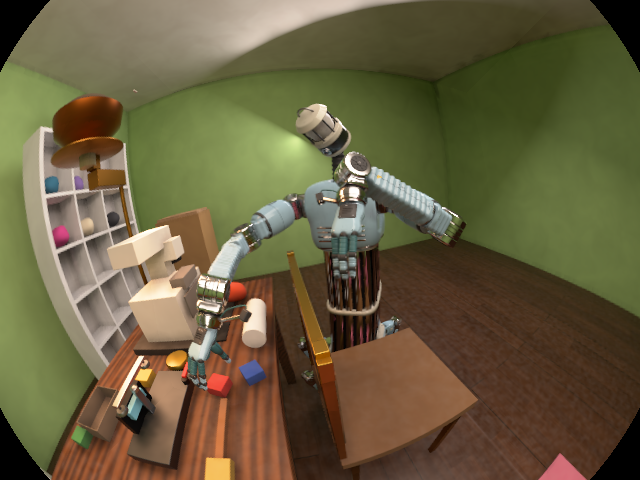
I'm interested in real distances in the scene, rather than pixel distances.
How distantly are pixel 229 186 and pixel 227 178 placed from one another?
0.11 m

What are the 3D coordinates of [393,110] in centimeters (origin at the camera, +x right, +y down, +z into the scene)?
(111.0, -195.6, 276.0)

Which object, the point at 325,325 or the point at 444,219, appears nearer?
the point at 444,219

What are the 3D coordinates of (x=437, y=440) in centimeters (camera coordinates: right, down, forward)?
(49.0, 83.5, 53.4)

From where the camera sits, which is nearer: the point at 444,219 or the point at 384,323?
the point at 444,219

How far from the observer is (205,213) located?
7.178 ft

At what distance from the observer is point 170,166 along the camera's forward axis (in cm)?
230.6

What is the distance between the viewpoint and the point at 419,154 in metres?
3.02

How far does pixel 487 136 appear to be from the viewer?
2.16 m

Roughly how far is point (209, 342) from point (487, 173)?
349.0cm

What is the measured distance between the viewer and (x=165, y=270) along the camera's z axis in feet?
2.16

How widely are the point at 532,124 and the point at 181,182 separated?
4.47m

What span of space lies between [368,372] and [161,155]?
10.555ft

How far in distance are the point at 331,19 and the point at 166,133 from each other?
2.43 meters

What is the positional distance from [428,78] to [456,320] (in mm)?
3647

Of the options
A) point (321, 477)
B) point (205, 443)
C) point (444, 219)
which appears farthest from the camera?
point (321, 477)

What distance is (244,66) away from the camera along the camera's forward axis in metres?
1.99

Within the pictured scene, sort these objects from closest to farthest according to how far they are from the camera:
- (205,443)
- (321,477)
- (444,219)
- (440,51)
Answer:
(205,443)
(444,219)
(321,477)
(440,51)

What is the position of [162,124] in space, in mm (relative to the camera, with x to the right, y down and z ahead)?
(-2139, -1569, 2119)

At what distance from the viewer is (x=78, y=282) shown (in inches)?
35.01

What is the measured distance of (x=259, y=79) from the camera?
2276 mm

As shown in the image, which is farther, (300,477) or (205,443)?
(300,477)

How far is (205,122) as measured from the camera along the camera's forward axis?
2.28m
